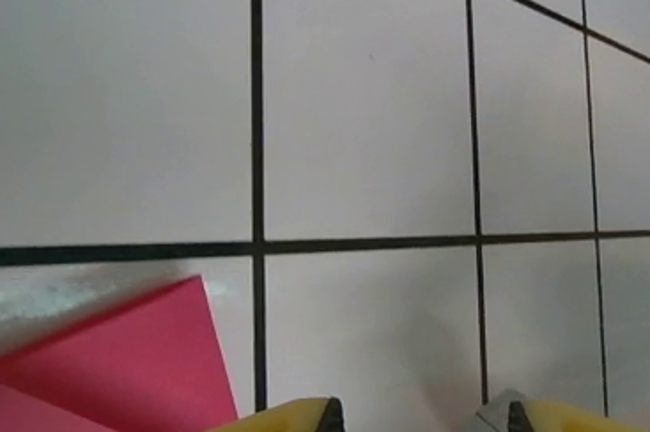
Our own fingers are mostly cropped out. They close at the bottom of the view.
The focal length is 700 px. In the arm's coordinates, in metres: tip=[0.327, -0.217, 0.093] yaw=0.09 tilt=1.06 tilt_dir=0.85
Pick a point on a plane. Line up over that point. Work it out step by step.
Plane: at (48, 402)
Going straight down, the gripper lands at: (111, 387)
Gap right in the image ≈ -0.012 m
Gap up in the image ≈ -0.002 m
Image right, in the arm's axes = (cos(yaw), sin(yaw)) = (cos(0.09), sin(0.09)) = (0.996, 0.090)
Image up, in the arm's axes = (-sin(yaw), cos(yaw)) = (-0.090, 0.996)
Move = gap right · image right + gap up · image up = -0.012 · (0.996, 0.090) + (-0.002) · (-0.090, 0.996) = (-0.012, -0.003) m
New position = tip + move = (0.327, -0.217) + (-0.012, -0.003) = (0.315, -0.220) m
Distance to move = √((-0.012)² + (-0.003)²) = 0.012 m
Already lined up (within 0.02 m)? 0.012 < 0.02, so yes
